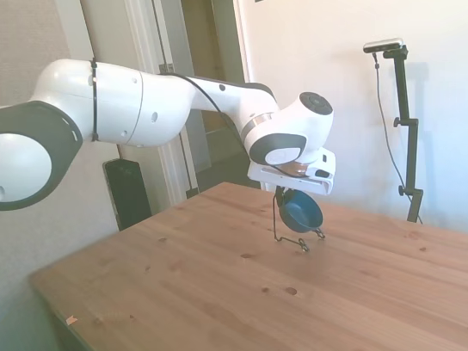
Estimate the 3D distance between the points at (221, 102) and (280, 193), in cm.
29.6
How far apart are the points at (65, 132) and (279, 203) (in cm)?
56.3
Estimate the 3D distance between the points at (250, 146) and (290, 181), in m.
0.206
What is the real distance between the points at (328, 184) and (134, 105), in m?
0.463
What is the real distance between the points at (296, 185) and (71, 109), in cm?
50.1
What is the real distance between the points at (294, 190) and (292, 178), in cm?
5.2
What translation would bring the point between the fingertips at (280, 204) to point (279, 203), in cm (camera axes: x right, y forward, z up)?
-0.5, -2.1, 0.6
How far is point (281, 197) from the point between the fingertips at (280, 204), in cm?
4.7
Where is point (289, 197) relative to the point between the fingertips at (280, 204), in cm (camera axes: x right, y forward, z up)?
2.0, -4.5, 2.5
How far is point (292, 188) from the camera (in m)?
0.812
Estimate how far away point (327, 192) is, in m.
0.788
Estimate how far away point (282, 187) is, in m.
0.812
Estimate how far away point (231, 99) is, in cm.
65.8
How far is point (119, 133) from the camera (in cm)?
45.1
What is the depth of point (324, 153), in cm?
75.4
